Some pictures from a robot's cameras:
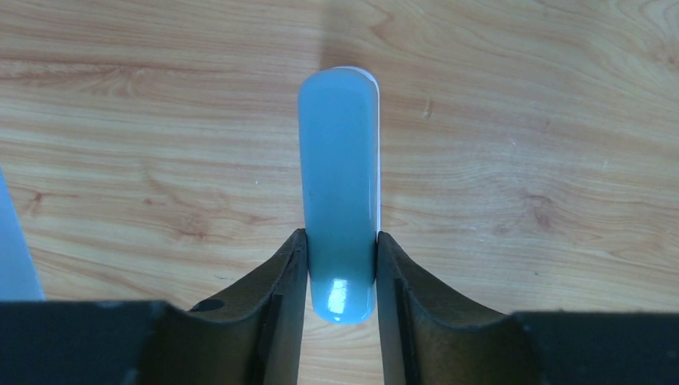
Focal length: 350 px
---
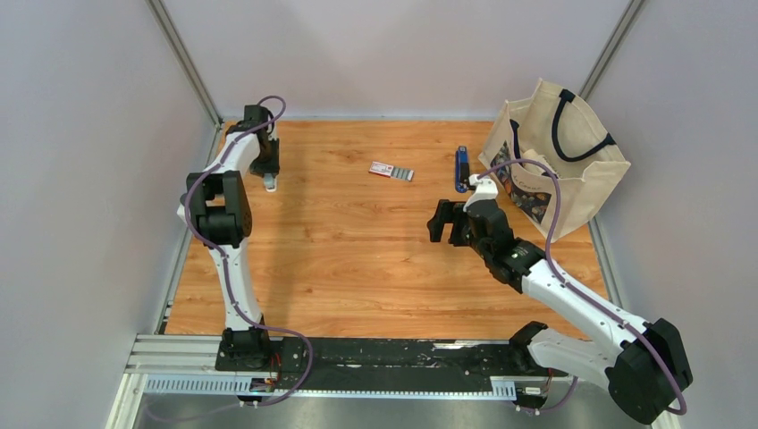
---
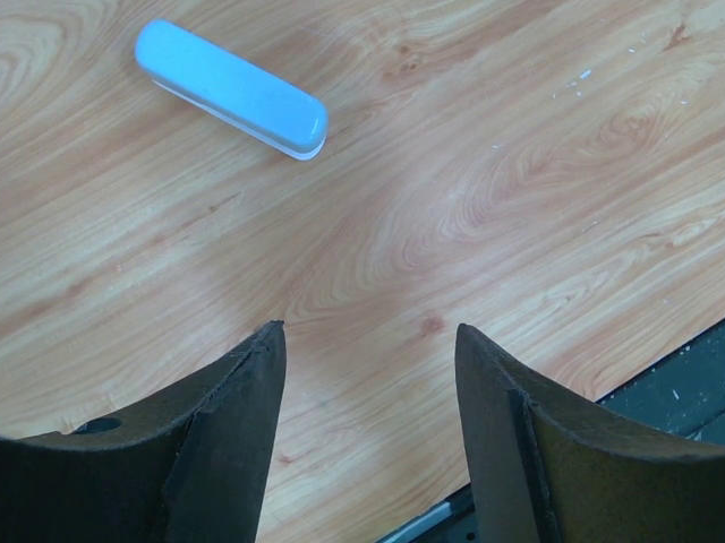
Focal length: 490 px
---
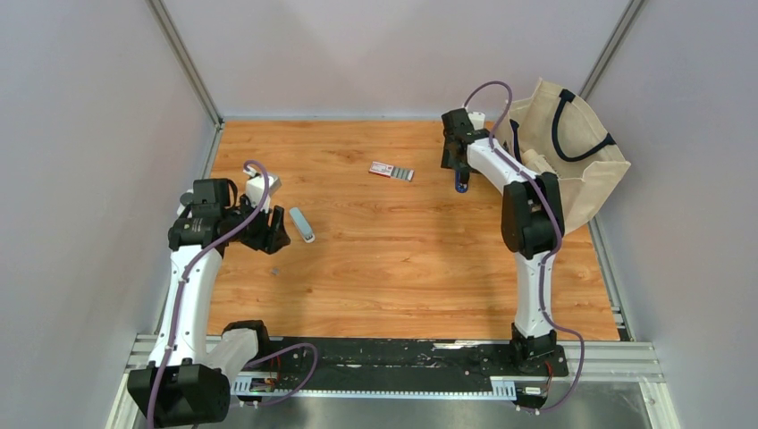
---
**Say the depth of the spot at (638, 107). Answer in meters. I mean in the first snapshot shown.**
0.142 meters or so.

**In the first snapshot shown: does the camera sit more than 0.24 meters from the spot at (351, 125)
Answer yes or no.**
no

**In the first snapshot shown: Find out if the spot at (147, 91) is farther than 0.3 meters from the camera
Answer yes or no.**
no

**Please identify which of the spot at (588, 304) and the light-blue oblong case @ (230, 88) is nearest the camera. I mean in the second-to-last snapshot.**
The light-blue oblong case @ (230, 88), it seems.

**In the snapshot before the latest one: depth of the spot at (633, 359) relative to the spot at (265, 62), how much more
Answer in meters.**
It's 0.059 meters farther away.

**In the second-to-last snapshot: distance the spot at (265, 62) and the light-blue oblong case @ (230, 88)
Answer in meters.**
Around 0.056 meters.

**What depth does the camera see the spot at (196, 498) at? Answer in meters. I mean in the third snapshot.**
The camera is 0.073 meters from the spot at (196, 498).

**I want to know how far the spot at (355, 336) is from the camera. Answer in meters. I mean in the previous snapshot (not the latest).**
The camera is 0.320 meters from the spot at (355, 336).

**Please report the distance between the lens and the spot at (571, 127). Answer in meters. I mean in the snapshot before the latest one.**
About 0.328 meters.

